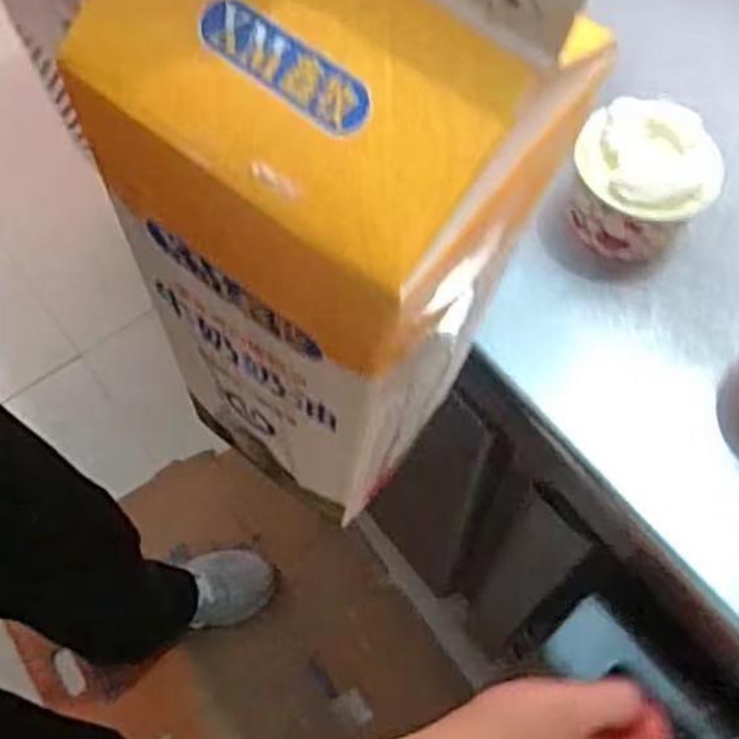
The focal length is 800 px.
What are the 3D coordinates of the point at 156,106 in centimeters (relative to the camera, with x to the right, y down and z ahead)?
(-3.4, -4.3, 12.9)

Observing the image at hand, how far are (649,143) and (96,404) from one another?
1.098 meters

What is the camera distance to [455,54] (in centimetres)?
11.5

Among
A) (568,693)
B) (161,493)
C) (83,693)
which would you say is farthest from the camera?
(161,493)

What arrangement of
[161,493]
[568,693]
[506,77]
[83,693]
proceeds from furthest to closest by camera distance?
[161,493], [83,693], [568,693], [506,77]

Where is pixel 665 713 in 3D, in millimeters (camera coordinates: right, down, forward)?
(156, 180, 425)

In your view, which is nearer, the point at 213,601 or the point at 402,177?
the point at 402,177

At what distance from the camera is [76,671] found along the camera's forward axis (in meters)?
1.154

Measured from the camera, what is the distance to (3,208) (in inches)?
60.80

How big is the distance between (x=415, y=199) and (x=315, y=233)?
16mm

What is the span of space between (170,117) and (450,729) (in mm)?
332

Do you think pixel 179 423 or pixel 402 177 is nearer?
pixel 402 177

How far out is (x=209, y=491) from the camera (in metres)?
1.268

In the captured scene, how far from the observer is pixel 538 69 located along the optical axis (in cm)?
11.1

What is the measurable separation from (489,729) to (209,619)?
0.842m

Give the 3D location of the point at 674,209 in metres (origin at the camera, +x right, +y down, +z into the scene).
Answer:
(0.164, -0.086, 0.421)

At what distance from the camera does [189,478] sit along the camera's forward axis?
127.1 centimetres

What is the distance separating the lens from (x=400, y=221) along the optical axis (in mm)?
119

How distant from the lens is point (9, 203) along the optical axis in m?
1.549

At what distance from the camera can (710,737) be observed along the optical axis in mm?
417

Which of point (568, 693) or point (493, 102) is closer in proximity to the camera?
point (493, 102)

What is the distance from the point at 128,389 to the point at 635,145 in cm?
107.8
